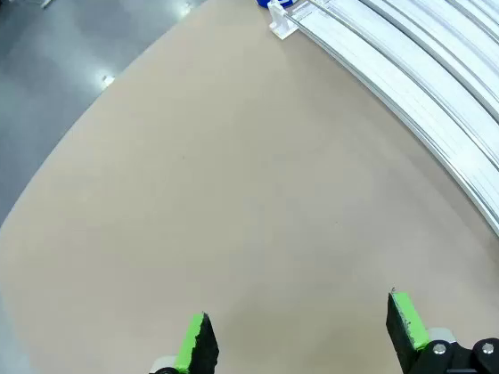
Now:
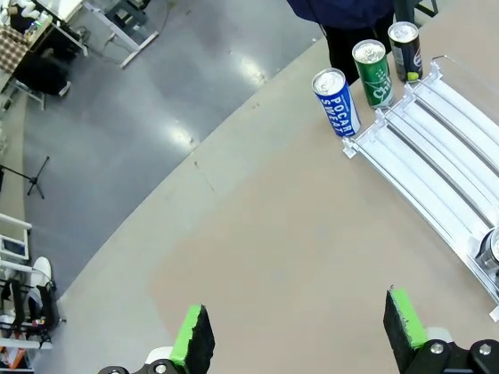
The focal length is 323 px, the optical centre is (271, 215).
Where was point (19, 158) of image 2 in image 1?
out of view
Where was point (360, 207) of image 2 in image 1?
[300, 125]
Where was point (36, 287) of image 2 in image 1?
out of view
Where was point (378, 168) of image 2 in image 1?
[335, 55]
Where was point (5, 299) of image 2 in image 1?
out of view
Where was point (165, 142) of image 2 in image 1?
[78, 83]
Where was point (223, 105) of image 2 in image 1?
[143, 37]
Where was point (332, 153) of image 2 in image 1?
[253, 32]
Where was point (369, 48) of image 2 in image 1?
out of view
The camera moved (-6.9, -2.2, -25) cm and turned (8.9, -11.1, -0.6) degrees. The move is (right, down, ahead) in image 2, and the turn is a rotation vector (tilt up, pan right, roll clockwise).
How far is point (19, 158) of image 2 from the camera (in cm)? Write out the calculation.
Same point in image 1: out of view, so can't triangulate
Estimated depth ≈ 322.3 cm
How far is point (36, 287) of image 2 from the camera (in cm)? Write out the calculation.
Same point in image 1: out of view, so can't triangulate
Estimated depth ≈ 198.3 cm
